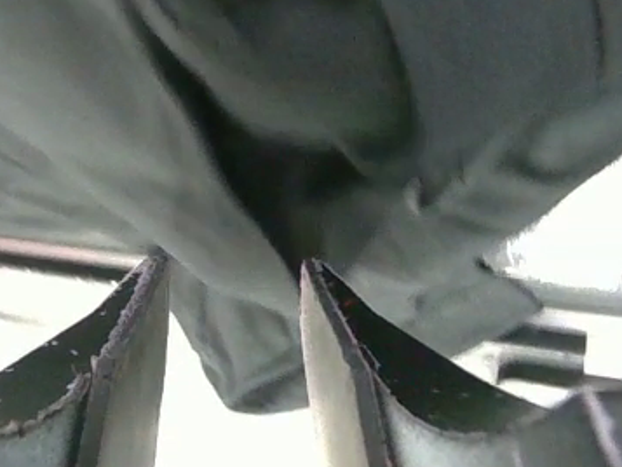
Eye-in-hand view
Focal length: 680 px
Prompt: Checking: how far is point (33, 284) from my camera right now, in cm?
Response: 38.7 centimeters

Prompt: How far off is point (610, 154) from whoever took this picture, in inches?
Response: 8.0 inches

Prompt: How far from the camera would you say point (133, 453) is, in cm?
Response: 9.5 centimeters

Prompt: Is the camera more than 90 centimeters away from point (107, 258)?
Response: No

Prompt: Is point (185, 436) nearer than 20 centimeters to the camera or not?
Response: No

